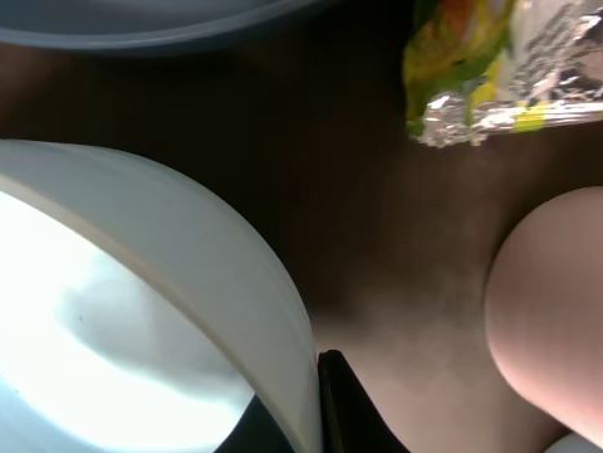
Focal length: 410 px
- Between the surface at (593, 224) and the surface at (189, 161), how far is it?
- 11.1 cm
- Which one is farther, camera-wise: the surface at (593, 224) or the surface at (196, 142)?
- the surface at (196, 142)
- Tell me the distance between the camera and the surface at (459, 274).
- 12.5 cm
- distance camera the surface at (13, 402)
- 11.9 cm
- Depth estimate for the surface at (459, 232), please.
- 12.4 cm
